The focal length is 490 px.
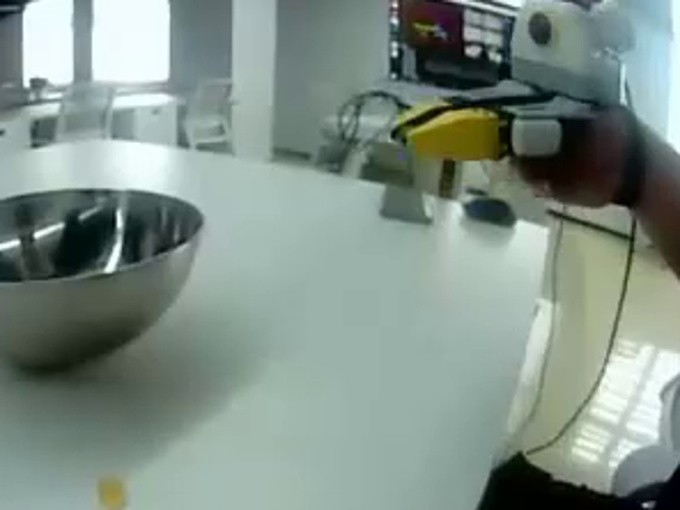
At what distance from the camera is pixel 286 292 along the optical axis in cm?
42.9

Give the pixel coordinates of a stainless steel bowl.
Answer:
(58, 269)

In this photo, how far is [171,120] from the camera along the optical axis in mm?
3098

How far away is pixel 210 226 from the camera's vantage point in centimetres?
57.8

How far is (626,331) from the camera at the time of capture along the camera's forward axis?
7.619 feet

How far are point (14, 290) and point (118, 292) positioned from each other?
0.05m

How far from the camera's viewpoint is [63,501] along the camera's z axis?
0.18 metres

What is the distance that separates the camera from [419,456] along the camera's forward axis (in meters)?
0.26

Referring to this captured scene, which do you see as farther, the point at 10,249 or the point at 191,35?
the point at 191,35

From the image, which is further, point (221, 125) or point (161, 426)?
point (221, 125)

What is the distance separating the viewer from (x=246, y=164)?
99.0 centimetres

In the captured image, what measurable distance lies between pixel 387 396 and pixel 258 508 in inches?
4.92

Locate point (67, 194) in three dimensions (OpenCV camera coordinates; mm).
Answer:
(-217, -54, 349)

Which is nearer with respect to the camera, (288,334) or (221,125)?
(288,334)

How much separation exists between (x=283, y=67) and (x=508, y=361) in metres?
5.13

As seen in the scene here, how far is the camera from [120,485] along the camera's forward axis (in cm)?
19.6

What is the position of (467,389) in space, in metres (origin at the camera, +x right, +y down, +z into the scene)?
(0.092, 0.090, 0.324)

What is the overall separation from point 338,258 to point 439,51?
630 millimetres
